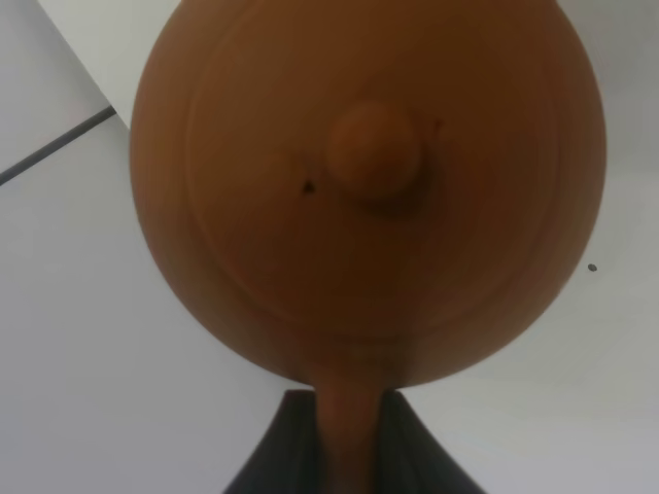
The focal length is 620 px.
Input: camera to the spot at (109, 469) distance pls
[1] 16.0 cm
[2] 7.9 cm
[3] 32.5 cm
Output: [3]
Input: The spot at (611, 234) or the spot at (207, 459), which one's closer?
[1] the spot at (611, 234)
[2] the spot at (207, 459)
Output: [1]
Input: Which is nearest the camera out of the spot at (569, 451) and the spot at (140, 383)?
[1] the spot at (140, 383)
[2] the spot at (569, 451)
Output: [2]
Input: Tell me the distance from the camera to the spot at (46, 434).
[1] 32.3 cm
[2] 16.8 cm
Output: [1]
